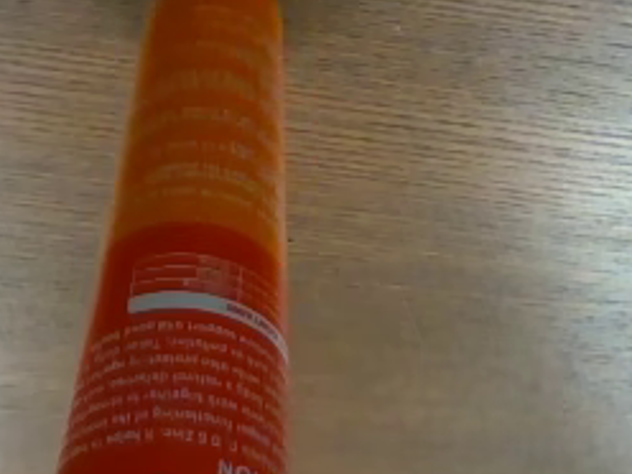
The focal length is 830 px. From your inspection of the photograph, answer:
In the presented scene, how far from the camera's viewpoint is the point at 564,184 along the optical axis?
0.661 feet

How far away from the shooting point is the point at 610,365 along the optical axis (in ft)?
0.817

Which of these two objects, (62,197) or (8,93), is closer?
(8,93)

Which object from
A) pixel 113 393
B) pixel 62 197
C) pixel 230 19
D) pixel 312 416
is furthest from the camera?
pixel 312 416

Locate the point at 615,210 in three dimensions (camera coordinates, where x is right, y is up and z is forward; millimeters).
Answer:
(71, 6, 208)

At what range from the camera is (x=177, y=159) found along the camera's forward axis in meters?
0.118

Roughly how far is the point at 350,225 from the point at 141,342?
4.73 inches

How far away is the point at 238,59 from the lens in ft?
0.459

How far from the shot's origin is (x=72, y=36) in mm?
171

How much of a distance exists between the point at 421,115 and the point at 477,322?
72 mm

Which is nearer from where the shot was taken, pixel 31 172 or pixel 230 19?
pixel 230 19

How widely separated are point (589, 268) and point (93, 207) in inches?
5.03

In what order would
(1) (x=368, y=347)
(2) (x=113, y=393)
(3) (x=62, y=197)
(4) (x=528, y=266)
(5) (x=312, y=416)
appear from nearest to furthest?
1. (2) (x=113, y=393)
2. (3) (x=62, y=197)
3. (4) (x=528, y=266)
4. (1) (x=368, y=347)
5. (5) (x=312, y=416)

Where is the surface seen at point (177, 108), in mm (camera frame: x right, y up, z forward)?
(-22, 20, 128)

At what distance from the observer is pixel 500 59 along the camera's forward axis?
17.9 cm

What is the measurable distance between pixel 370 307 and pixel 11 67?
0.111 meters

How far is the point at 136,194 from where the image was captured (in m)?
0.115

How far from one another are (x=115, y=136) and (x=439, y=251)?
86 mm

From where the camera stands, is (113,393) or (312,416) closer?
(113,393)

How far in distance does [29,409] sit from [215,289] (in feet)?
0.606

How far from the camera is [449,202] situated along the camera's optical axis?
20.4 cm

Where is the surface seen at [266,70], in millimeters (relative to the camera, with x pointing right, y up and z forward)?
(-9, 28, 146)

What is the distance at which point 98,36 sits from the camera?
171 millimetres
